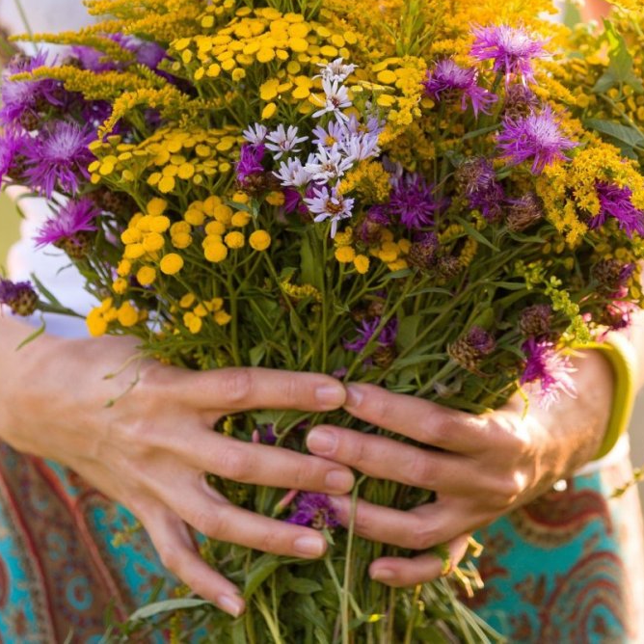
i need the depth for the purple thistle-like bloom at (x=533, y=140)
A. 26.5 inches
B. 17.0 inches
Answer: A
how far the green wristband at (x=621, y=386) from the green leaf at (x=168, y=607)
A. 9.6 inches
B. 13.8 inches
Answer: A
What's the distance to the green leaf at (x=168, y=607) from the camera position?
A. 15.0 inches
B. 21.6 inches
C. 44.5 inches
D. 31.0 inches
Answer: D
